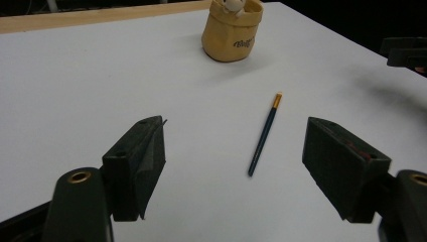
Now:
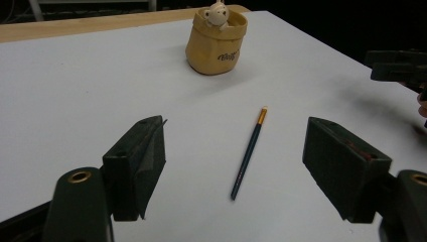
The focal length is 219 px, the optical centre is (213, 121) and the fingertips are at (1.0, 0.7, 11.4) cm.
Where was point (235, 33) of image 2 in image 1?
[250, 20]
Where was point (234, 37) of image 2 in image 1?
[249, 24]
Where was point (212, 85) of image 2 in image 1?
[227, 72]
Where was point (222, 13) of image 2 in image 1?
[239, 0]
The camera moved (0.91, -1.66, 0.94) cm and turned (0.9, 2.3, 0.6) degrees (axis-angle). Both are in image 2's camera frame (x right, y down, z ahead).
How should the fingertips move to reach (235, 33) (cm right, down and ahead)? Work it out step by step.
Match in image 1: (250, 20)
Lens distortion: small
Without the rotation = (250, 20) rotated by (-0.9, -2.3, -0.6) degrees = (240, 24)
Parallax in y = 24 - 33 = -9 px, too small to triangulate
Depth by eye ≈ 30.6 cm
Right of the camera = (x - centre x) * depth / focal length = (235 - 213) * 30.6 / 219 = 3.1 cm
Down from the camera = (y - centre y) * depth / focal length = (33 - 121) * 30.6 / 219 = -12.3 cm
Offset = (right, down, depth) - fingertips = (3.1, -12.3, 30.6) - (1.0, 0.7, 11.4) = (2.1, -13.0, 19.2) cm
Between the fingers? no
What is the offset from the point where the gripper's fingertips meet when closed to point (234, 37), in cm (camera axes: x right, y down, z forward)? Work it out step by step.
Match in image 1: (249, 24)
Lens distortion: small
Without the rotation = (249, 24) rotated by (-0.9, -2.3, -0.6) degrees = (239, 28)
Parallax in y = 28 - 37 = -9 px, too small to triangulate
Depth by eye ≈ 30.8 cm
Right of the camera = (x - centre x) * depth / focal length = (234 - 213) * 30.8 / 219 = 3.0 cm
Down from the camera = (y - centre y) * depth / focal length = (37 - 121) * 30.8 / 219 = -11.8 cm
Offset = (right, down, depth) - fingertips = (3.0, -11.8, 30.8) - (1.0, 0.7, 11.4) = (2.0, -12.5, 19.4) cm
Between the fingers? no
